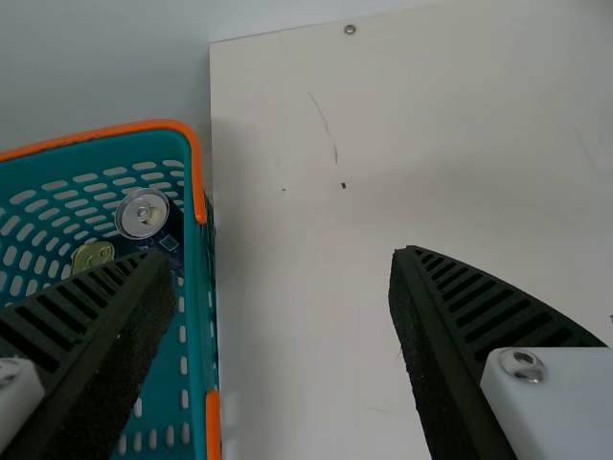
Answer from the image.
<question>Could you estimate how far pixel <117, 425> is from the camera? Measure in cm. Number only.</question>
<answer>8.3</answer>
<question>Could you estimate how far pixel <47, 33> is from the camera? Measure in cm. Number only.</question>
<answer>41.2</answer>
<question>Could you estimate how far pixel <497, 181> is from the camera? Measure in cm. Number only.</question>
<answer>34.3</answer>
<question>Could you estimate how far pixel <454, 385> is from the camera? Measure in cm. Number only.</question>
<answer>7.1</answer>
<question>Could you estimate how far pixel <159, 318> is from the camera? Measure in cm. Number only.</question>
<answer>10.8</answer>
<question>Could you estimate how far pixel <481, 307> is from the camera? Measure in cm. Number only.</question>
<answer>8.7</answer>
